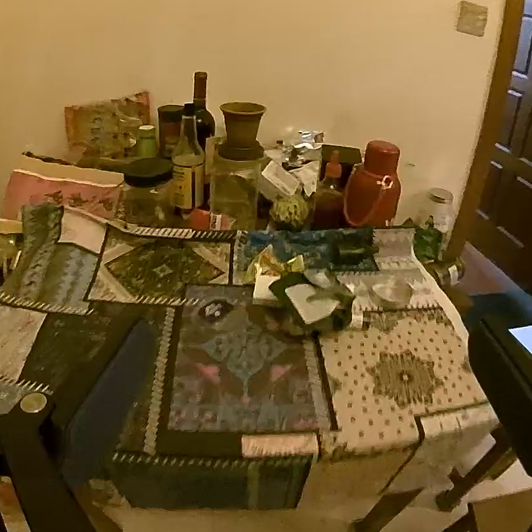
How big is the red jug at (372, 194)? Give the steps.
Actual size ~ 15.4 cm
Edges: (372, 141), (372, 226)
Apparent size = 226 - 141 = 85 px
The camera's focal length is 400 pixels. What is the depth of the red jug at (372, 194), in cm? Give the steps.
Depth = focal length * actual size / apparent size = 400 * 15.4 / 85 = 72.5 cm
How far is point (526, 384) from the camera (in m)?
0.075
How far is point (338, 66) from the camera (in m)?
0.905
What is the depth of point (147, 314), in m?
0.523
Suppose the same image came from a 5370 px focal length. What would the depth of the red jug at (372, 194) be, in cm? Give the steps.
Depth = focal length * actual size / apparent size = 5370 * 15.4 / 85 = 972.9 cm
